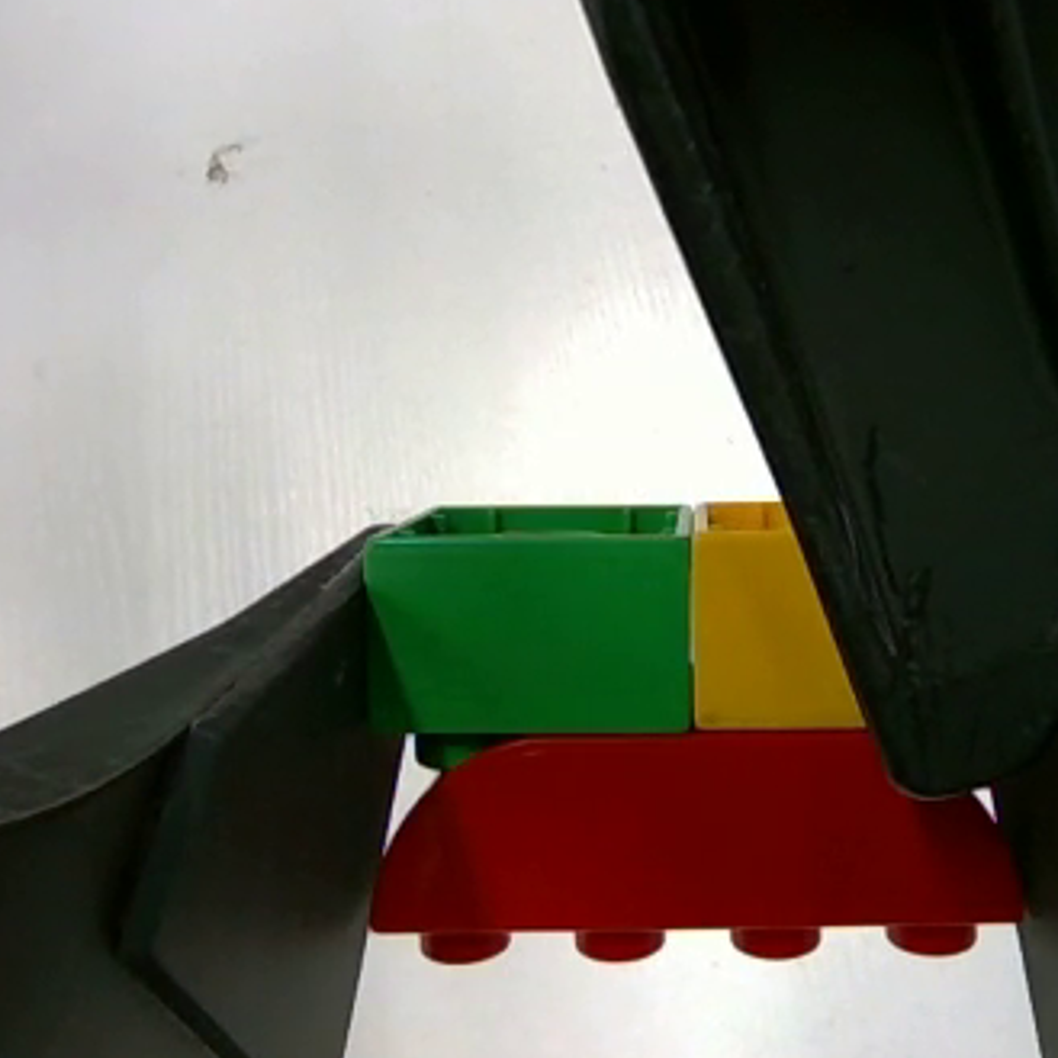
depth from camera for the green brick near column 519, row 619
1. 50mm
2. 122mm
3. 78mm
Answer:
2.
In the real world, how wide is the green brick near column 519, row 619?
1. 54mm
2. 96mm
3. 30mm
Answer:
3.
